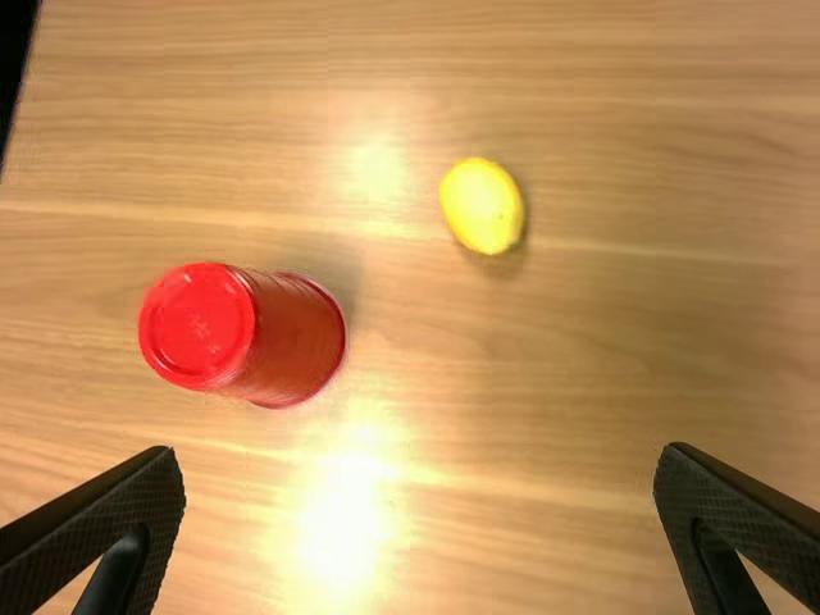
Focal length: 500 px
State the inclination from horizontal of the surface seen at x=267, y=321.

80 deg.

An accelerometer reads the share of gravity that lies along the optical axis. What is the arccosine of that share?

10 deg.

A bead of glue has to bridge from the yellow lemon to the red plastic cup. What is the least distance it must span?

90 millimetres.

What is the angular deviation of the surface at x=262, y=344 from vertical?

11 deg.

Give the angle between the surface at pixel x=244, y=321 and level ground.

3 deg.

